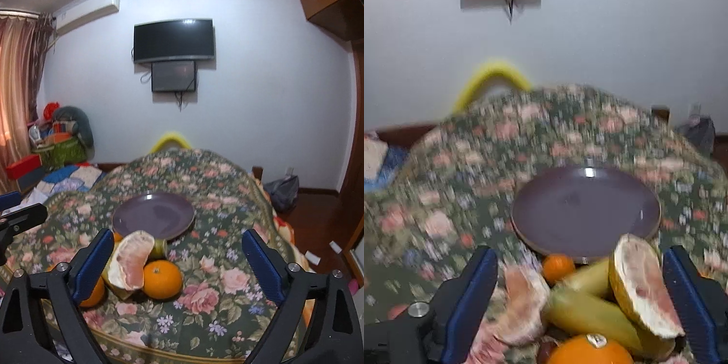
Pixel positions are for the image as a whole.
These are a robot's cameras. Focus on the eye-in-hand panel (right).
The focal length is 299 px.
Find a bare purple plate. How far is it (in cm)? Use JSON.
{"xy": [585, 211], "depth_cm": 39.8}
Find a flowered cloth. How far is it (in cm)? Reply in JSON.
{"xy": [396, 211], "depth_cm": 35.9}
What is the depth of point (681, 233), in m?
0.359
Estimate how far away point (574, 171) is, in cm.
45.2
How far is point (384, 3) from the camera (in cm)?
109.8
